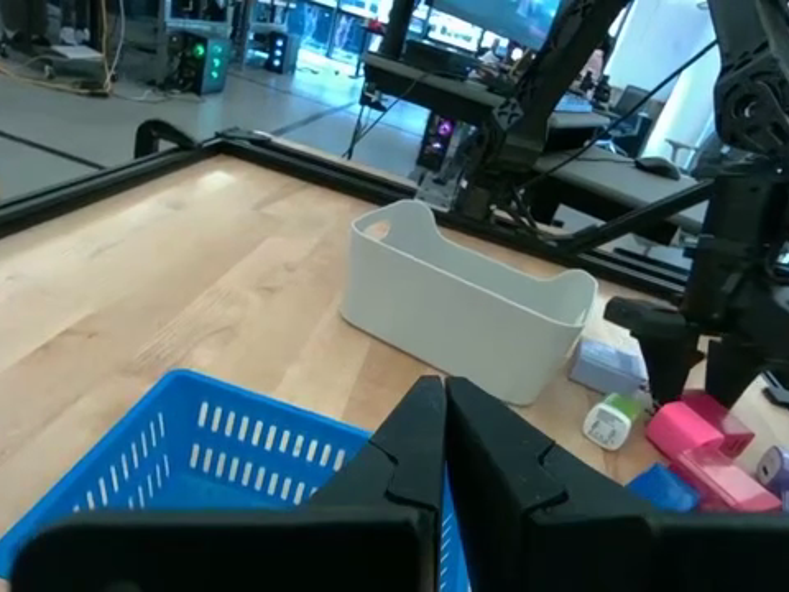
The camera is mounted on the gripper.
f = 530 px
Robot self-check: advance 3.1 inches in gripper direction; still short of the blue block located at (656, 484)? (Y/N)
Y

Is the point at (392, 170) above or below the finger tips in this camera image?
The point at (392, 170) appears above the finger tips in the camera image.

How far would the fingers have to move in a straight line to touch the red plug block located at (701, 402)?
The gap between the jaw tips and the red plug block located at (701, 402) is about 15.9 inches.

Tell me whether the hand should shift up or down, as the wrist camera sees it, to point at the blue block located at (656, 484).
To point right at the blue block located at (656, 484), the image-frame shift for the gripper is down.

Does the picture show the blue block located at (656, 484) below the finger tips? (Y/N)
Y.

